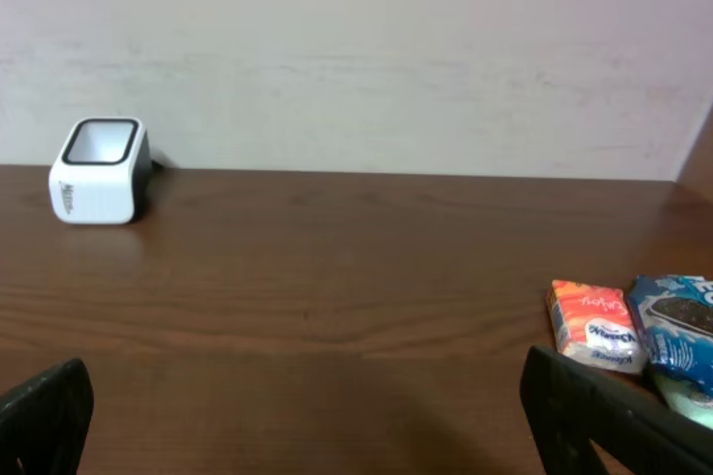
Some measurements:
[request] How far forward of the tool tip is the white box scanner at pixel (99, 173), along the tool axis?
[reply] Roughly 357 mm
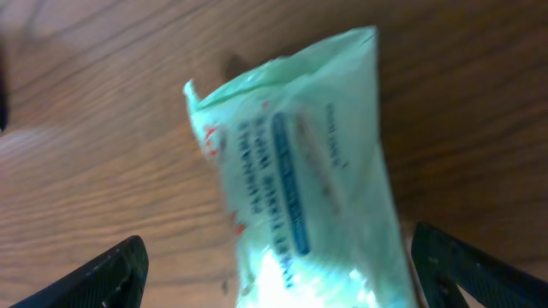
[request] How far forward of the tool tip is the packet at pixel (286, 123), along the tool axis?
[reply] Roughly 14 mm
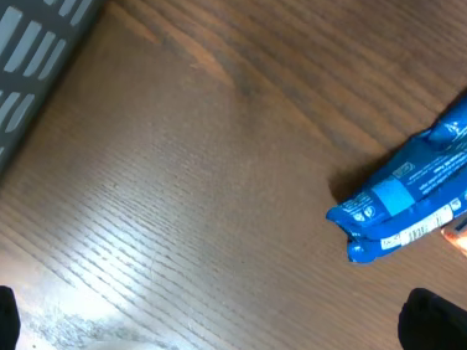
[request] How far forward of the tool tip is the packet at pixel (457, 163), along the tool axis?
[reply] Roughly 158 mm
